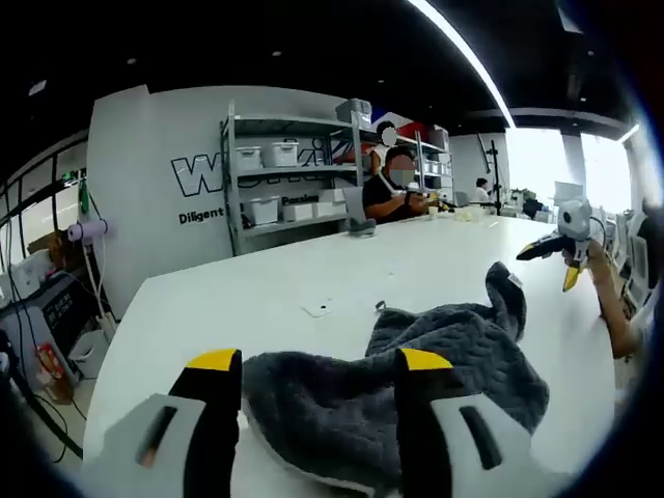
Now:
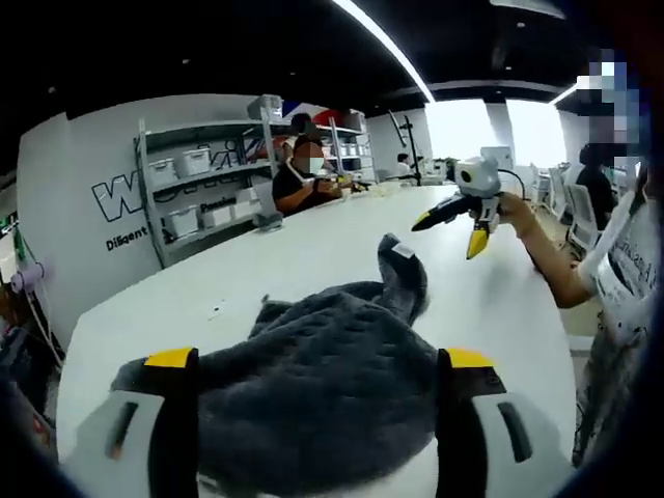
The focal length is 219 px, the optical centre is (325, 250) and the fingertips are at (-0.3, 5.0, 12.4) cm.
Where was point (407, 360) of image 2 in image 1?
[518, 378]
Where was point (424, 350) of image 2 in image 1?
[530, 369]
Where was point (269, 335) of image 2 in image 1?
[416, 343]
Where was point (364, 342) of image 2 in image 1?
[490, 358]
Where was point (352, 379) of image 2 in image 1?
[481, 389]
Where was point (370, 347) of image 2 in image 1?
[494, 362]
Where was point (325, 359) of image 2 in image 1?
[463, 369]
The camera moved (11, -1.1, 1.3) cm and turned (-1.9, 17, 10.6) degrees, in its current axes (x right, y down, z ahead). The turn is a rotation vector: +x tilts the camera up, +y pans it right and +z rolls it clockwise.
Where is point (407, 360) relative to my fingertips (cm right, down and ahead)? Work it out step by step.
Same point in image 1: (518, 378)
Lens distortion: too large to triangulate
Depth by eye ≈ 19.4 cm
Right of the camera ≈ 8.4 cm
Down from the camera ≈ 11.3 cm
Offset = (right, down, depth) - fingertips = (8.4, 11.3, 19.4) - (-0.3, 5.0, 12.4) = (8.7, 6.3, 7.0) cm
Is that point where the fingertips would close? no
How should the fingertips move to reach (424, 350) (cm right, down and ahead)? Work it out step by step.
Same point in image 1: (530, 369)
Lens distortion: too large to triangulate
Depth by eye ≈ 19.6 cm
Right of the camera ≈ 10.4 cm
Down from the camera ≈ 10.4 cm
Offset = (right, down, depth) - fingertips = (10.4, 10.4, 19.6) - (-0.3, 5.0, 12.4) = (10.7, 5.4, 7.2) cm
Is that point where the fingertips would close? no
